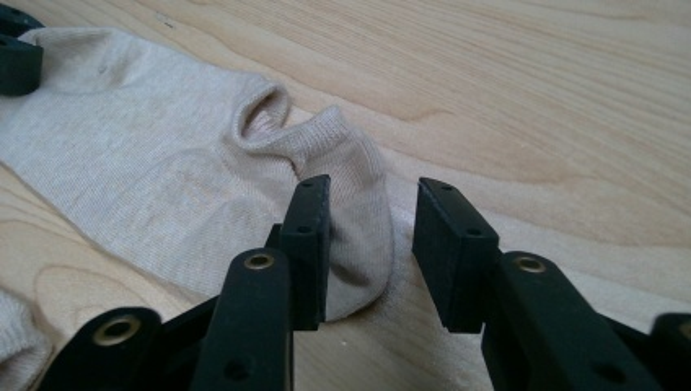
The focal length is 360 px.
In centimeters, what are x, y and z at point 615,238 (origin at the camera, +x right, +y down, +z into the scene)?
(8.4, 1.4, 10.9)

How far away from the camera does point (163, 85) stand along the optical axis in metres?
0.151

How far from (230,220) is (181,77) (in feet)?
0.284

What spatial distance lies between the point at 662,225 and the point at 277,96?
139 millimetres

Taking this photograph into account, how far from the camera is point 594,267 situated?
0.105m

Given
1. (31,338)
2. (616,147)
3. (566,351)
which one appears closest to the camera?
(566,351)

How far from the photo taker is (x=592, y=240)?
109mm

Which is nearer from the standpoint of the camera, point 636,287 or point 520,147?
point 636,287

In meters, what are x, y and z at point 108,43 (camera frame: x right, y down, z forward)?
(-0.106, -0.068, 0.158)

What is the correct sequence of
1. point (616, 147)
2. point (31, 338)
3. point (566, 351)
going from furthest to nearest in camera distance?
point (616, 147), point (31, 338), point (566, 351)

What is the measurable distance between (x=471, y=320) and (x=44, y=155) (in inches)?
6.36

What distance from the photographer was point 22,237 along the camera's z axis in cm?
11.9

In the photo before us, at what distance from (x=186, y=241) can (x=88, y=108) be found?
89 mm

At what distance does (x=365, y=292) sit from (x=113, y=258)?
0.273 feet

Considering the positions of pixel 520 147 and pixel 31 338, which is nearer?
pixel 31 338

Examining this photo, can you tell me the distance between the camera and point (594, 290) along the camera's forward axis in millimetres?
102

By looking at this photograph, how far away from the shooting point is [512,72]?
146 millimetres

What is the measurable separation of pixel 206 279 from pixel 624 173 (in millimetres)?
139

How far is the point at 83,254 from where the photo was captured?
0.378 feet

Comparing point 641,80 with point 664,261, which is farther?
point 641,80

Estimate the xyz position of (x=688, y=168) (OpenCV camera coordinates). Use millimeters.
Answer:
(117, -9, 120)

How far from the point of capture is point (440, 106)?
0.454ft

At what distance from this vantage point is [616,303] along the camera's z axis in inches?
3.94
